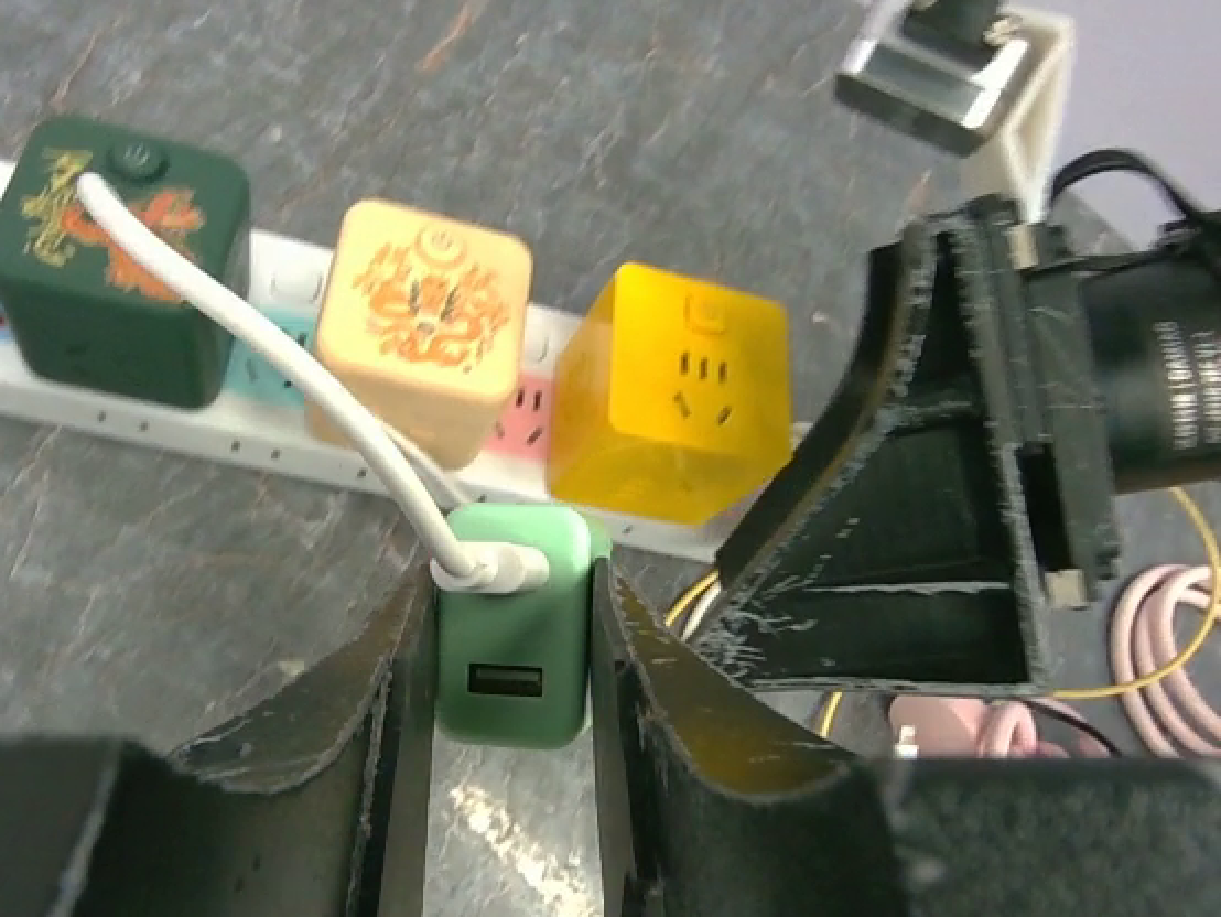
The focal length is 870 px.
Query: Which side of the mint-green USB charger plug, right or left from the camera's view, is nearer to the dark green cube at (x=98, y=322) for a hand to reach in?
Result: Left
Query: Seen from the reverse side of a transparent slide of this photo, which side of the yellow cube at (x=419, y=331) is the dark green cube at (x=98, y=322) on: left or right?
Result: Right
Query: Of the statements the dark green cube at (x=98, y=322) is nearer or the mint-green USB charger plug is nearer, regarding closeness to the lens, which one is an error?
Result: The dark green cube is nearer
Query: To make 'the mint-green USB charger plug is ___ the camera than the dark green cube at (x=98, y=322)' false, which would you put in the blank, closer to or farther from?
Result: Farther from
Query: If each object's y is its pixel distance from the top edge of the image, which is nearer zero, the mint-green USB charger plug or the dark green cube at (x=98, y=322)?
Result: The dark green cube
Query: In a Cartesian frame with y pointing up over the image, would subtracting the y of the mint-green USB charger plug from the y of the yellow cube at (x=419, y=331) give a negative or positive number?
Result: Positive
